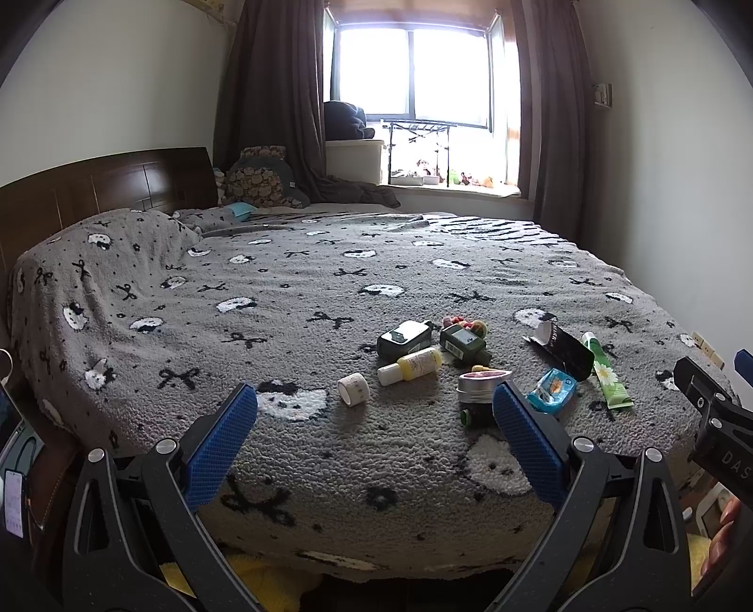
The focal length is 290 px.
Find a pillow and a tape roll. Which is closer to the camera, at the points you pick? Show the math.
Pillow: at (261, 181), depth ≈ 157.4 cm
Tape roll: at (353, 389), depth ≈ 30.9 cm
Depths: 30.9 < 157.4
Answer: tape roll
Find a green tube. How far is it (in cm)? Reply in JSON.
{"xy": [606, 377], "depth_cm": 31.2}
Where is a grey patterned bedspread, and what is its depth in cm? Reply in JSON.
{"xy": [282, 301], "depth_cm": 56.6}
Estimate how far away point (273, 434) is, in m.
0.28
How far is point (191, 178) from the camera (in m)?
1.32
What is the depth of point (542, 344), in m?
0.40
